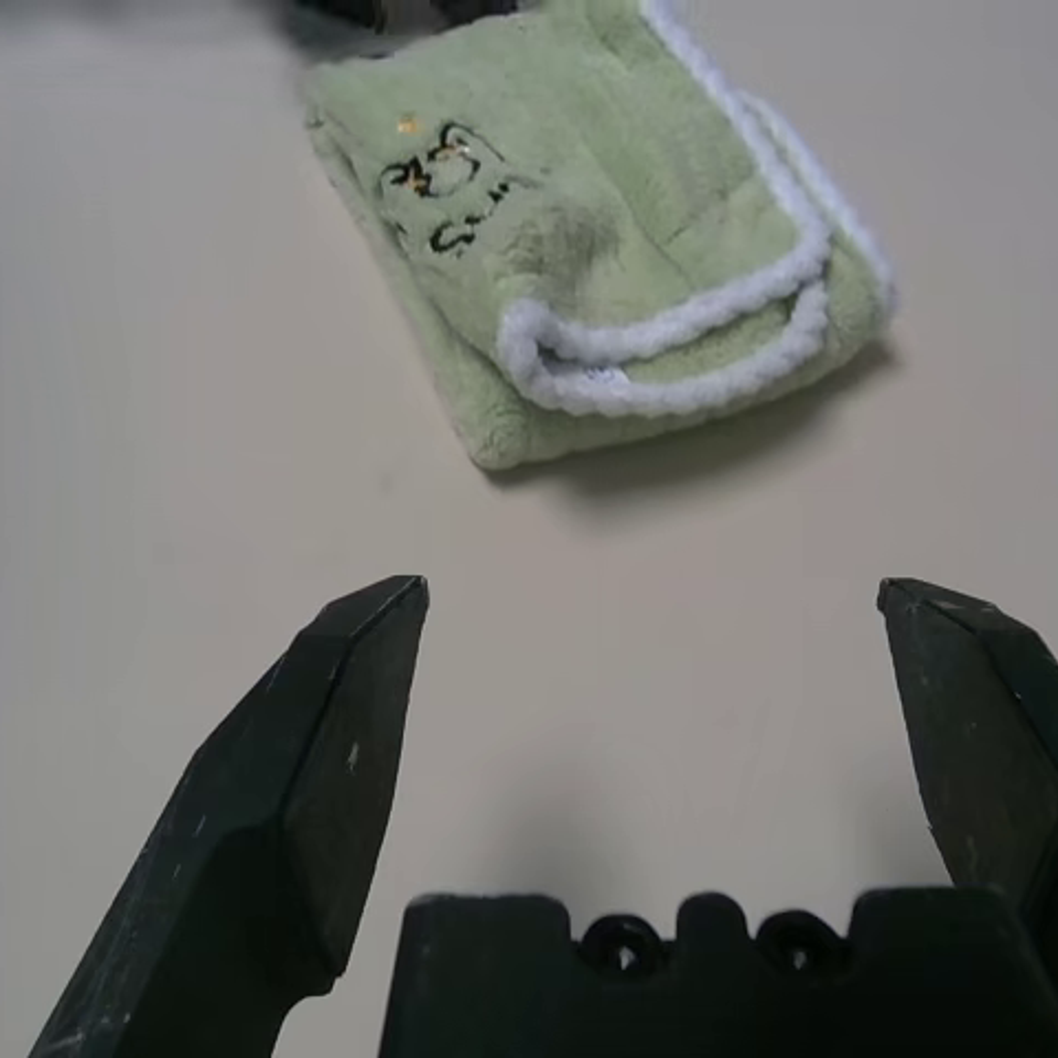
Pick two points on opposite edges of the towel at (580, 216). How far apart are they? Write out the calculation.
Actual span: about 12.5 cm
Edge pixels: (407, 304), (779, 117)
Span in pixels = sqrt((779 - 407)^2 + (304 - 117)^2) = 416 px
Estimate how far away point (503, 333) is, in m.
0.200
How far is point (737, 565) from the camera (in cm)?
21.4
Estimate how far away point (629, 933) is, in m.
0.063
